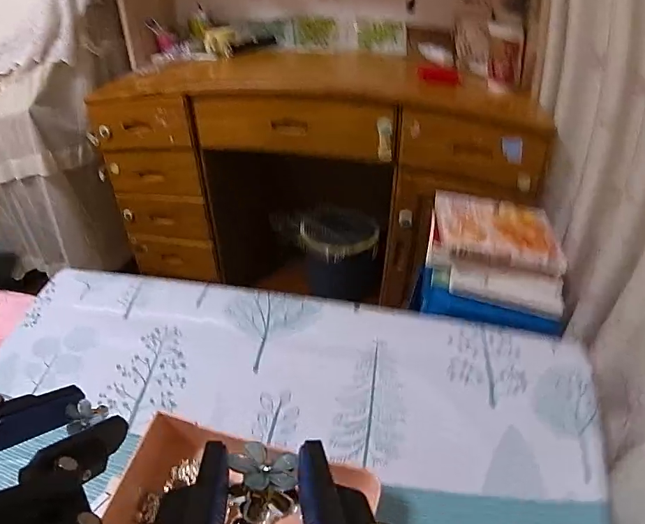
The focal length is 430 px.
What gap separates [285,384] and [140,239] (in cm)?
110.0

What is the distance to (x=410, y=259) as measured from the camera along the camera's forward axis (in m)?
1.113

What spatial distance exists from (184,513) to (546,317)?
0.772 meters

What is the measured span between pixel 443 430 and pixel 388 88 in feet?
2.554

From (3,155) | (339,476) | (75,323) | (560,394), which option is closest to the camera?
(339,476)

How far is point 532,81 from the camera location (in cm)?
97.8

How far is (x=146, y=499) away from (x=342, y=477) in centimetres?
15.2

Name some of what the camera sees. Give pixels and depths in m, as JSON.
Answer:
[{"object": "table", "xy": [401, 365], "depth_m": 0.391}, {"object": "matching blue flower earring", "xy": [264, 466], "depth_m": 0.116}]

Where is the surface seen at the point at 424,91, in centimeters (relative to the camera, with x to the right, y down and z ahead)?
(23.8, -39.2, 90.2)

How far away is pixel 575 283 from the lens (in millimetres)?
757

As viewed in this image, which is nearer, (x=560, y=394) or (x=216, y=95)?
(x=560, y=394)

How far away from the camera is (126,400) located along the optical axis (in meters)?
0.353

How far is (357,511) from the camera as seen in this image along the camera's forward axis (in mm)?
83

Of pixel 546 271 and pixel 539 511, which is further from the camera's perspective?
pixel 546 271

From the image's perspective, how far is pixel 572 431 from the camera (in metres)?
0.330

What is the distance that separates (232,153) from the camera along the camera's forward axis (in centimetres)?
121.1

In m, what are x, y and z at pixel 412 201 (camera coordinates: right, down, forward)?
(0.218, -0.148, 1.009)

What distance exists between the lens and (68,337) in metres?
0.413
